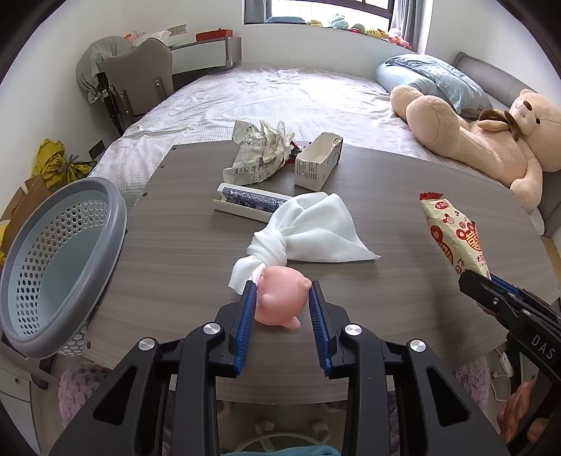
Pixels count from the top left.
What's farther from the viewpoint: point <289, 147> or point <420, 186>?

Point <420, 186>

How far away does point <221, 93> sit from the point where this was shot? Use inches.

29.2 inches

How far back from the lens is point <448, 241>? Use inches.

5.3 inches

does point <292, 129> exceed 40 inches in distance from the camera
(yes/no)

No

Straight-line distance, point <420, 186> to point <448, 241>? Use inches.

5.8 inches

